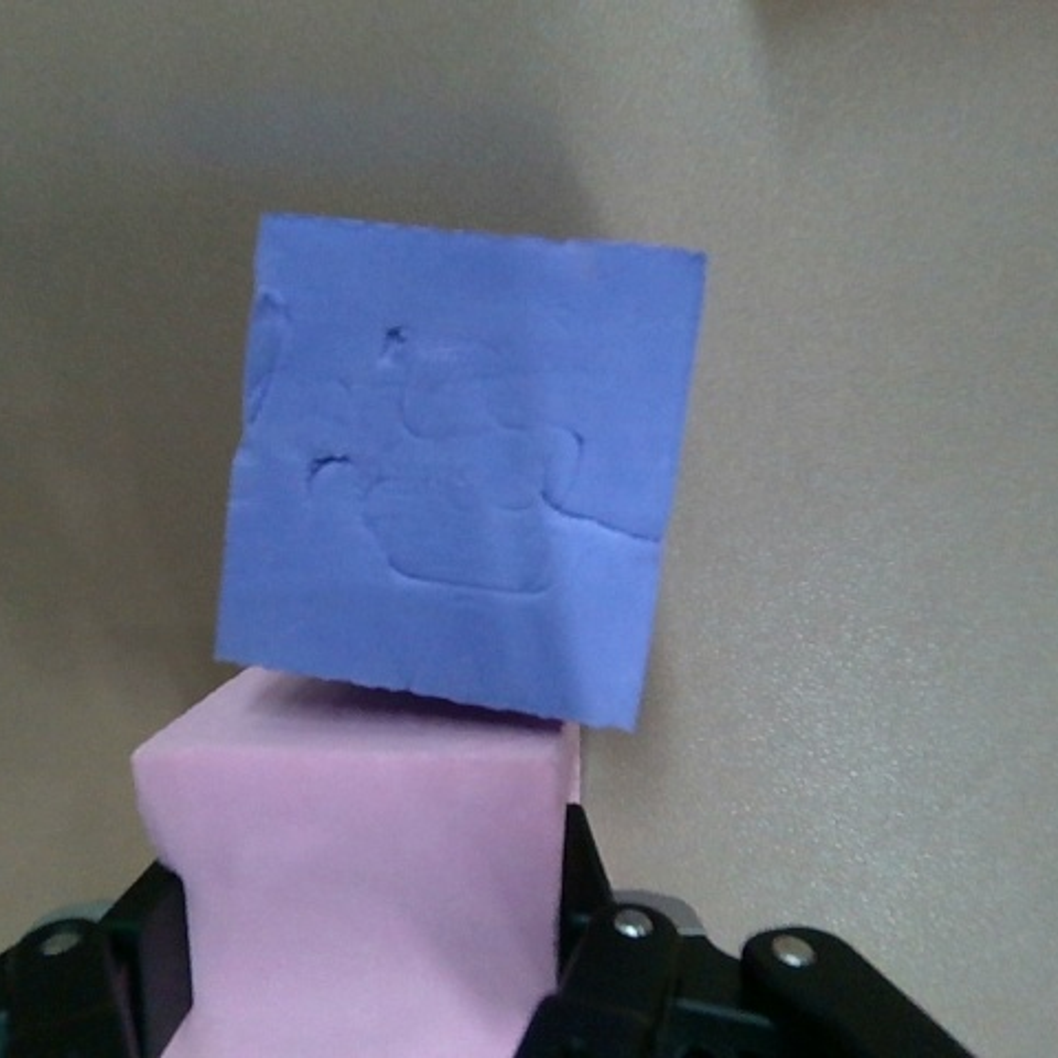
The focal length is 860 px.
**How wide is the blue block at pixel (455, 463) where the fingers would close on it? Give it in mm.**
55 mm

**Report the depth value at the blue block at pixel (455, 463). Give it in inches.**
4.2 in

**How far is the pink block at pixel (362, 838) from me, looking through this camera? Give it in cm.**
11.6 cm

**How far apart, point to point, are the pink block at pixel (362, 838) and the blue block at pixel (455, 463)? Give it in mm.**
52 mm

